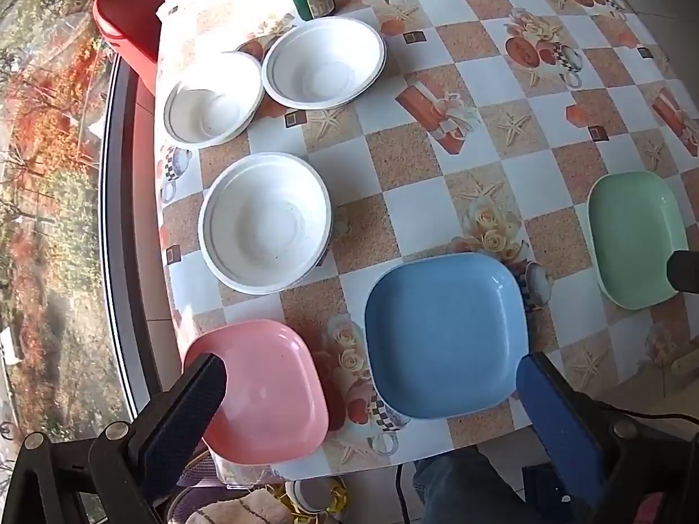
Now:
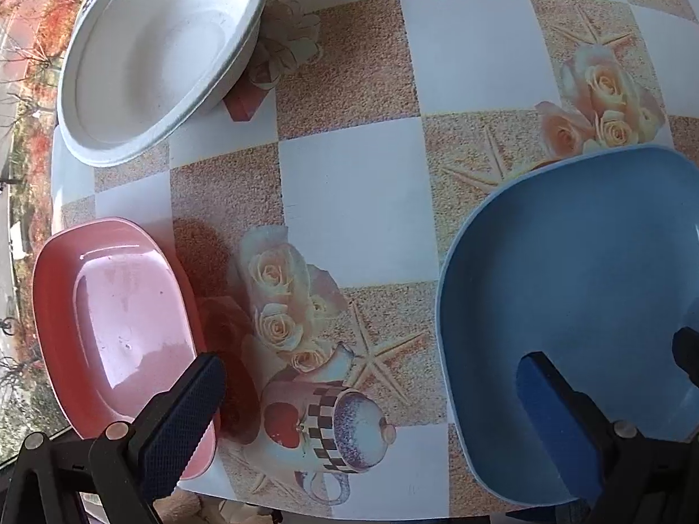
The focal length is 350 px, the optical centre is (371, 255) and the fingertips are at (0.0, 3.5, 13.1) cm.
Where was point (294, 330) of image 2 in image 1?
[359, 360]
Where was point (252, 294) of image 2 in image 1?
[336, 348]
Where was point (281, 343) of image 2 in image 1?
[354, 368]
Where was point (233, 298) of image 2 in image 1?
[326, 351]
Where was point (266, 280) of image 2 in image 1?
[342, 339]
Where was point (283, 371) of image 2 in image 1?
[356, 381]
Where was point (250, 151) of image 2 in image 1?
[325, 280]
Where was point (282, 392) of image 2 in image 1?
[357, 393]
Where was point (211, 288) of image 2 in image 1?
[313, 348]
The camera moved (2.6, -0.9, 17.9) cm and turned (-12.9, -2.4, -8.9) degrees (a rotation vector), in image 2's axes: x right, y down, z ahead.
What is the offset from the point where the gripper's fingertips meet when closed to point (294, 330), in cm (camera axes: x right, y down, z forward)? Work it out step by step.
Match in image 1: (359, 360)
Lens distortion: small
Without the rotation = (359, 360) rotated by (12.9, 2.4, 8.9) degrees = (364, 277)
Disparity in x = 364 − 294 = 70 px
Pixels from centre = 364 − 371 = -7 px
Depth = (focal length × move right − pixels from centre × move ahead) / disparity = (350 × 2.6 − (-7) × 17.9) / 70 = (910 − (-125.3)) / 70 = 1035.3 / 70 = 14.8 cm
Right of the camera ≈ -3.4 cm
Down from the camera ≈ 3.3 cm
From the fingertips = (right, down, depth) − fingertips = (-3.4, 3.3, 14.8) − (0.0, 3.5, 13.1) = (-3.4, -0.2, 1.7) cm
Between the fingers? no
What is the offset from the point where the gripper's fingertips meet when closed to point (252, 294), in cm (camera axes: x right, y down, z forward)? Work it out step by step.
Match in image 1: (336, 348)
Lens distortion: small
Without the rotation = (336, 348) rotated by (12.9, 2.4, 8.9) degrees = (344, 262)
Disparity in x = 344 − 252 = 92 px
Pixels from centre = 344 − 371 = -27 px
Depth = (focal length × move right − pixels from centre × move ahead) / disparity = (350 × 2.6 − (-27) × 17.9) / 92 = (910 − (-483.3)) / 92 = 1393.3 / 92 = 15.1 cm
Right of the camera ≈ -5.4 cm
Down from the camera ≈ 1.8 cm
From the fingertips = (right, down, depth) − fingertips = (-5.4, 1.8, 15.1) − (0.0, 3.5, 13.1) = (-5.4, -1.7, 2.0) cm
Between the fingers? no
